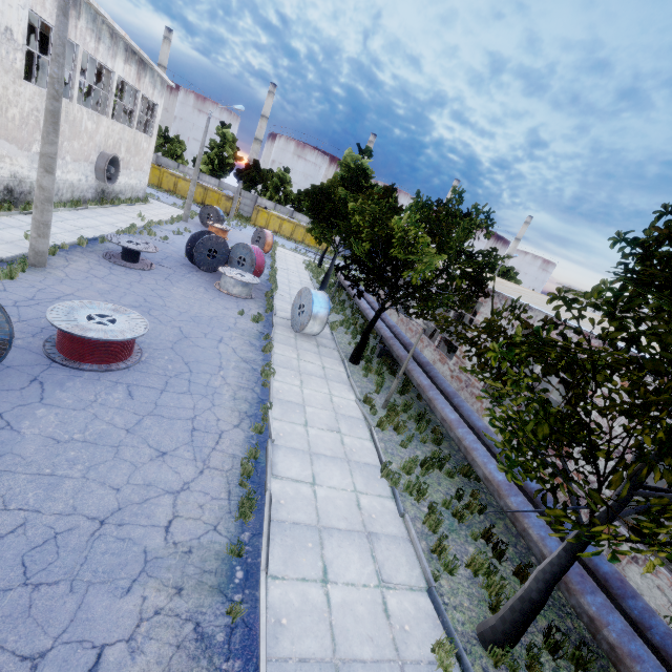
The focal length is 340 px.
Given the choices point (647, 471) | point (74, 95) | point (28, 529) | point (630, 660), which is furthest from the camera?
point (74, 95)

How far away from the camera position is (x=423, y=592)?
591 centimetres

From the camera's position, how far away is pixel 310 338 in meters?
15.2

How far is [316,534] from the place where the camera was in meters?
6.14

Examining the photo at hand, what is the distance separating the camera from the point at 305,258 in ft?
121

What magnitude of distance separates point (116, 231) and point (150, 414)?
15079 mm

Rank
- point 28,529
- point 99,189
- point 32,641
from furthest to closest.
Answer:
1. point 99,189
2. point 28,529
3. point 32,641

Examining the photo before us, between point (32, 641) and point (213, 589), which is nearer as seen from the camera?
point (32, 641)

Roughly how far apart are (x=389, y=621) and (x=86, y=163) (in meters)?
26.7

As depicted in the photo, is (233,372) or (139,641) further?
(233,372)

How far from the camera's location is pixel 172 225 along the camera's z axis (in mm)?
26219

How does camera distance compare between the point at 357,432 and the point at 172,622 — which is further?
the point at 357,432

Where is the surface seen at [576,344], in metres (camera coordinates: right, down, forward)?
(2.39, 0.09, 3.33)

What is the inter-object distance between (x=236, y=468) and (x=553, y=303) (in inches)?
620

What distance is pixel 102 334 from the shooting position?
7.70 metres

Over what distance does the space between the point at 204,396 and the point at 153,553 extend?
4.09m

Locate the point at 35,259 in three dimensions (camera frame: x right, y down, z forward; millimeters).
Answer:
(-10058, -2545, 11234)

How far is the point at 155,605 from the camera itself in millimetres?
4309

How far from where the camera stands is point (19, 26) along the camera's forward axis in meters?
13.2

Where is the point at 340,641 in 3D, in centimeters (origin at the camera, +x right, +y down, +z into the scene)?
(7, 431, 474)

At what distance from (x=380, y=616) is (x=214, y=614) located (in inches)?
99.9

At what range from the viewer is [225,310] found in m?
14.4

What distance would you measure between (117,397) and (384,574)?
6.48 metres
